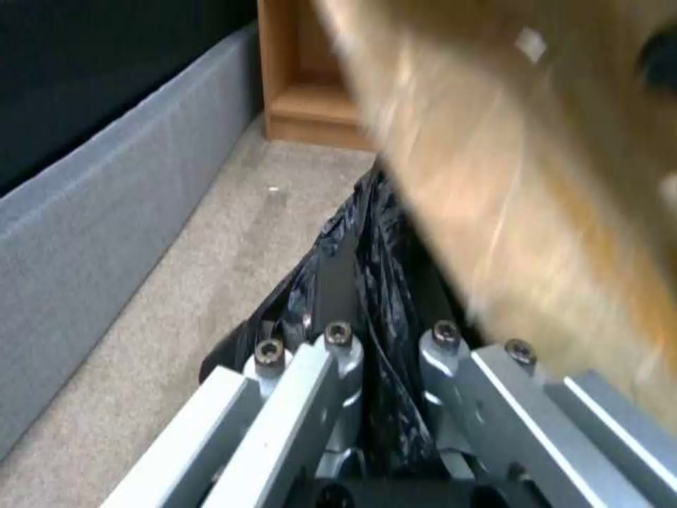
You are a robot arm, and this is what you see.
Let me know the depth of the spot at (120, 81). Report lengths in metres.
About 0.532 m
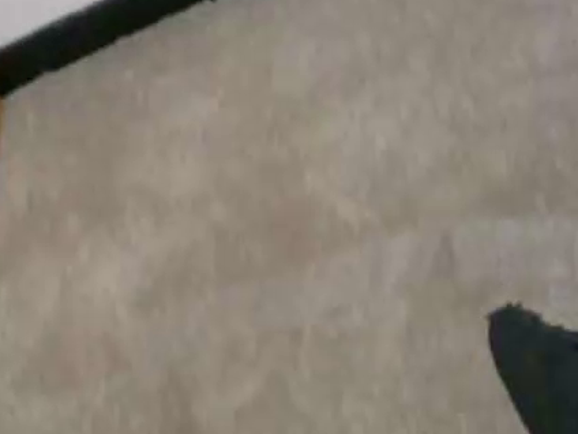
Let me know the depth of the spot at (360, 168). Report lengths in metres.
About 0.657 m
